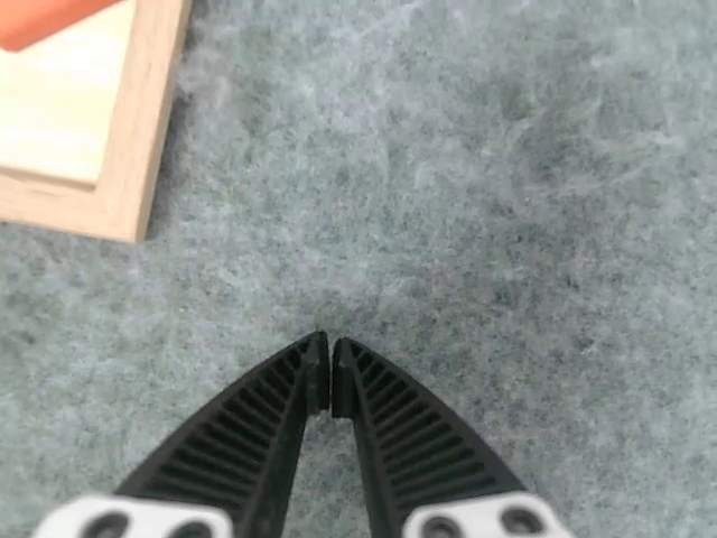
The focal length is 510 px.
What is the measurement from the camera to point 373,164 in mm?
141

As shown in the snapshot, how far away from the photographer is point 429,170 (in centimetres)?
14.3

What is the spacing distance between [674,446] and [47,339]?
18.0 cm

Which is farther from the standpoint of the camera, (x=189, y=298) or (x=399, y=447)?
(x=189, y=298)

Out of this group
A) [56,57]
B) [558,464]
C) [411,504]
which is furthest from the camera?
[558,464]

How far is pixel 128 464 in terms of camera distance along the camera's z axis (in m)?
0.128

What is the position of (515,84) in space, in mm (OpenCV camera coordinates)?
(47, -52, 148)

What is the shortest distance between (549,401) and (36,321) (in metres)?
0.139

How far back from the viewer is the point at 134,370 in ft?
0.423

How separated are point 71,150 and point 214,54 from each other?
44 mm

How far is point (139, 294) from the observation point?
130 millimetres

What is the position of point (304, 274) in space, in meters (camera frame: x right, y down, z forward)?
(-0.013, 0.003, 0.137)

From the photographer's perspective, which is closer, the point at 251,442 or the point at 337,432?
the point at 251,442

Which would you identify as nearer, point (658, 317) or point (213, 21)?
point (213, 21)

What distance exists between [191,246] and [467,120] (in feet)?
0.277

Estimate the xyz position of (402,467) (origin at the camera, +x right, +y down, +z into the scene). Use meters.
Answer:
(0.008, 0.035, 0.086)

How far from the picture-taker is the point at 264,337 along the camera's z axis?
0.134m

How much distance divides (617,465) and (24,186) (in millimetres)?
177

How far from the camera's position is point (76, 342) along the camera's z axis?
127mm

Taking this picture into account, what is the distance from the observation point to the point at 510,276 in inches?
5.78

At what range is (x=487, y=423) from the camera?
14.5 centimetres

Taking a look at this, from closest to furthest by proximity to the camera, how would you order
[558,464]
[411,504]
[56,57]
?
[411,504] < [56,57] < [558,464]

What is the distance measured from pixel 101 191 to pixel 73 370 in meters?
0.045
